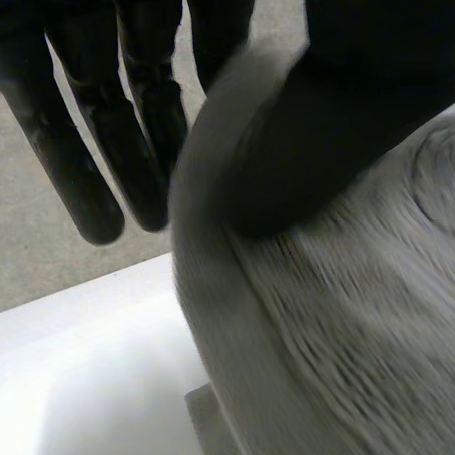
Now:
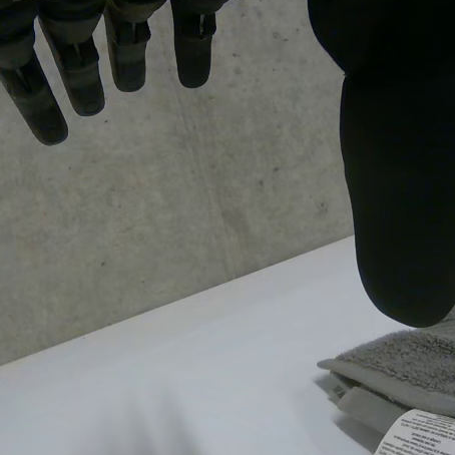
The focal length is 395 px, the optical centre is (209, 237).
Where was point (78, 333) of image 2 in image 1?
[108, 269]
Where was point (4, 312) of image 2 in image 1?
[18, 241]
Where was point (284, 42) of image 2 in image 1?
out of view
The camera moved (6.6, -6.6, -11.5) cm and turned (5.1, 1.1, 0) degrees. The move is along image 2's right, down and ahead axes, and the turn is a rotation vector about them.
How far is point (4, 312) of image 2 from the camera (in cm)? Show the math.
Match in image 1: (18, 241)
Lens distortion: small
Without the rotation = (18, 241) rotated by (-5.1, -1.1, 0) degrees = (8, 276)
Disparity in y = 276 - 312 = -36 px
Pixels from centre = 276 - 237 = 39 px
Depth = (focal length · move down - pixels from centre · move ahead) / disparity = (395 · (-6.6) - 39 · (-11.5)) / (-36) = (-2607 - (-448.5)) / (-36) = -2158.5 / (-36) = 60.0 cm
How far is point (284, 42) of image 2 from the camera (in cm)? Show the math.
Match in image 1: out of view, so can't triangulate
Depth ≈ 71.4 cm
